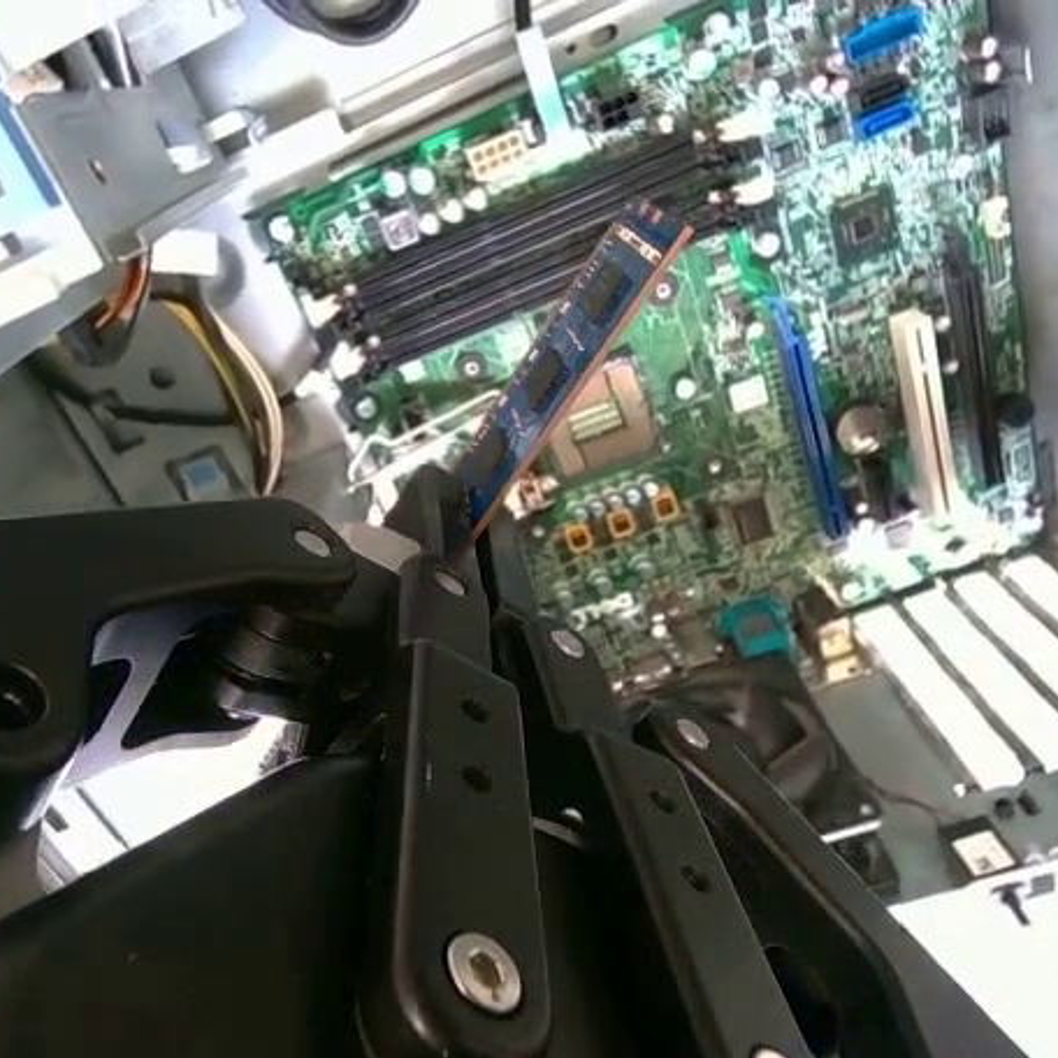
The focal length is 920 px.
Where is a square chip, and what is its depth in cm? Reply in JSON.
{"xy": [864, 226], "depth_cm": 32.1}
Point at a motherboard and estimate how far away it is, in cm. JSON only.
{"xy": [801, 441], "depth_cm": 35.9}
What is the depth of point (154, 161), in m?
0.25
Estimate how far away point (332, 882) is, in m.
0.07
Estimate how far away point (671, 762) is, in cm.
10.0
